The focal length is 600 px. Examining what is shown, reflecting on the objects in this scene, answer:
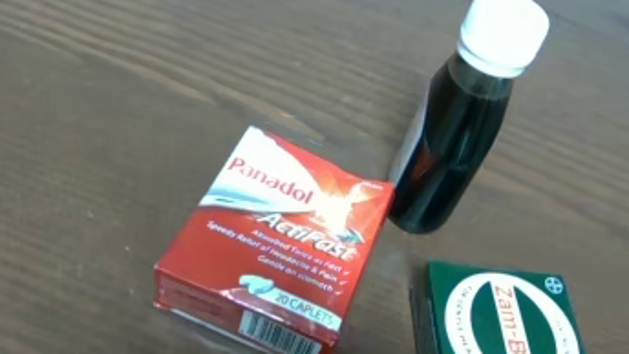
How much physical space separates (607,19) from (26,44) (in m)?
0.428

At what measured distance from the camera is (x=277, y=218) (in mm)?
238

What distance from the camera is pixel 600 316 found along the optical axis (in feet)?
0.910

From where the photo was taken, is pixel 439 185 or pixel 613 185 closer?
pixel 439 185

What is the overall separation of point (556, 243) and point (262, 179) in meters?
0.159

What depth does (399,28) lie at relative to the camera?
0.408 m

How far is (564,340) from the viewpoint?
23.3 centimetres

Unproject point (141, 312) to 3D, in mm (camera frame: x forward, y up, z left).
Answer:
(231, -54, 68)

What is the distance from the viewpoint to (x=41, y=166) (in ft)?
0.880

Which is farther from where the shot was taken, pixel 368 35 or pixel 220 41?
pixel 368 35

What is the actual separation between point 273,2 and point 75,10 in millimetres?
122

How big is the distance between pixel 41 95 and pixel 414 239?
198 mm

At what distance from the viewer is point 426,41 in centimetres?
40.4

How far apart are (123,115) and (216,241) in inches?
4.37

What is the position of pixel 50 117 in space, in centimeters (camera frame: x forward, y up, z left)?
(28.9, 2.9, 12.8)

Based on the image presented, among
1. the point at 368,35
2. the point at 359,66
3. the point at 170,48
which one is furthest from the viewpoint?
the point at 368,35

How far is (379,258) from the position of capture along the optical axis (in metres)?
0.274

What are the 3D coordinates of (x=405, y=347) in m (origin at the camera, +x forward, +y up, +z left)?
(0.245, -0.071, -0.038)

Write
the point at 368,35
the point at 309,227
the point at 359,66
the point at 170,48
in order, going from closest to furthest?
1. the point at 309,227
2. the point at 170,48
3. the point at 359,66
4. the point at 368,35

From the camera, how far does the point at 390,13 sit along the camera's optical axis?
1.369 ft

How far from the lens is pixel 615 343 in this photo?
0.269 meters

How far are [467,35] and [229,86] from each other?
14.8 centimetres

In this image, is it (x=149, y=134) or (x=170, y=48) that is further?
(x=170, y=48)
